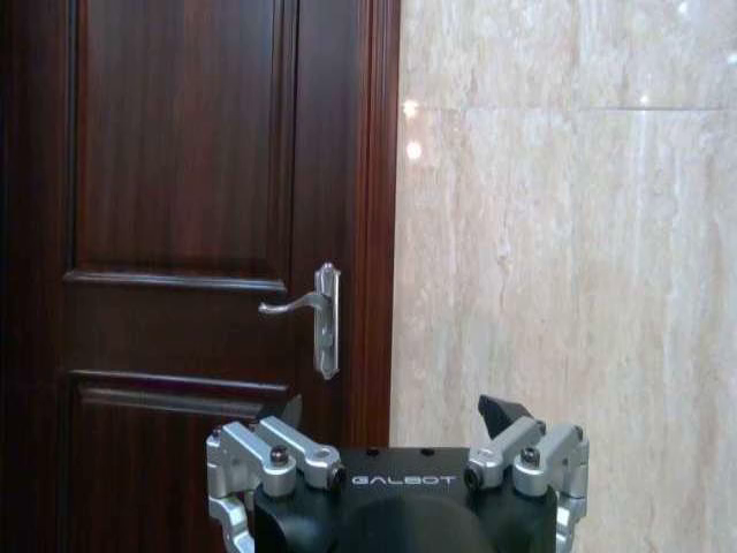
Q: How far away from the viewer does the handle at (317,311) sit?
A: Its depth is about 618 millimeters.
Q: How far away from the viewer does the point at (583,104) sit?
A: Its depth is about 503 millimeters.
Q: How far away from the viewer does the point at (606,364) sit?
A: Its depth is about 495 millimeters.
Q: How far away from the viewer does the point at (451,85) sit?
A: Its depth is about 523 millimeters.
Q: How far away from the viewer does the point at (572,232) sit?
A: Its depth is about 502 millimeters.
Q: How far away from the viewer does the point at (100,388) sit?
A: Its depth is about 683 millimeters.
